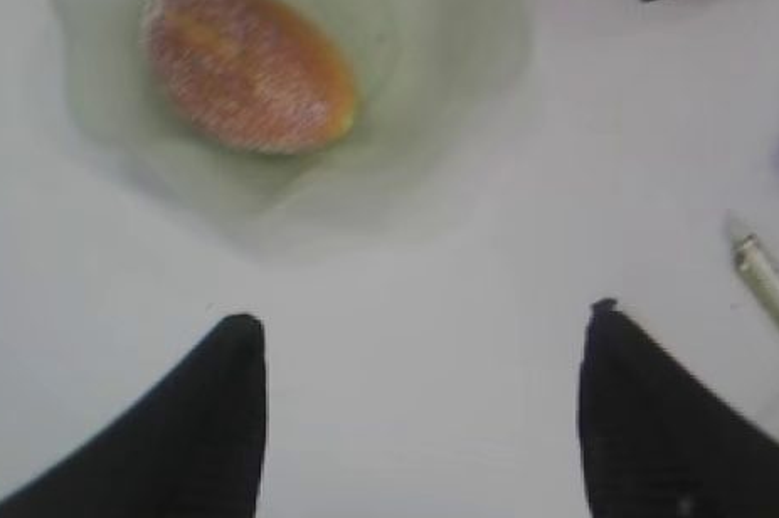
the bread physical width (inches): 2.6
the bread size along longest axis (inches): 4.2
depth to the pen at column 761, row 273 (inches): 14.4
